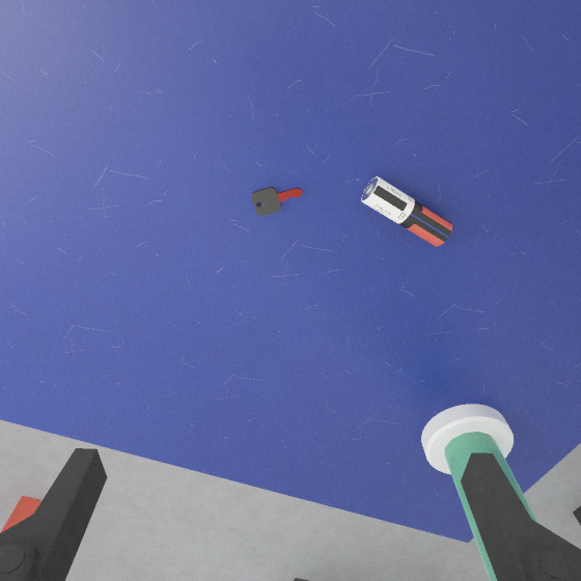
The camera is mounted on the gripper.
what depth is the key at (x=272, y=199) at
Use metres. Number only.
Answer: 0.321
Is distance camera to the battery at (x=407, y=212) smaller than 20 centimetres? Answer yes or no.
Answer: No.
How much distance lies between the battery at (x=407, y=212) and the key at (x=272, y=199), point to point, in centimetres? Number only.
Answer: 10.0
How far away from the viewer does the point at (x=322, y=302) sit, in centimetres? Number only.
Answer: 37.1
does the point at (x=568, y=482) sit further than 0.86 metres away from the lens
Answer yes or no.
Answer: Yes.
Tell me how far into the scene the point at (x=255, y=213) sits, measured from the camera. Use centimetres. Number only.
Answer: 33.0
